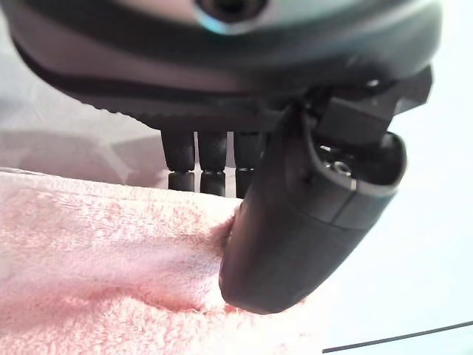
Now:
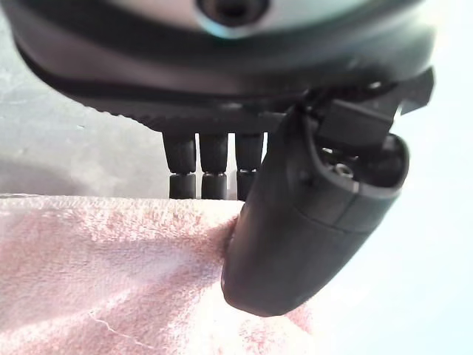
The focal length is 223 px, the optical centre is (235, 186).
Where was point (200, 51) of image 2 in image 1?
on the gripper
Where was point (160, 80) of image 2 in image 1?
on the gripper
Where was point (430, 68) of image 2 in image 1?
on the gripper
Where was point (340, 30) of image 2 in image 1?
on the gripper
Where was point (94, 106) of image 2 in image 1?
on the gripper
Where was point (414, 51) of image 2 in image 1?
on the gripper
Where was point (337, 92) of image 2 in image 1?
on the gripper
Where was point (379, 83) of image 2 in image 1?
on the gripper
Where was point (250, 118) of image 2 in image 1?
on the gripper
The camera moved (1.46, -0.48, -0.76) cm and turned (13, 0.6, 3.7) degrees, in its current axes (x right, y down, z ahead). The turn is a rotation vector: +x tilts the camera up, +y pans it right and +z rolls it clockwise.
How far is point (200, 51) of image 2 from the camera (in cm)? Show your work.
Match in image 1: it moves with the camera, so can't triangulate
Depth by eye ≈ 4.5 cm
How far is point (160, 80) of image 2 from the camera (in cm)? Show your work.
Match in image 1: it moves with the camera, so can't triangulate
Depth by eye ≈ 5.0 cm
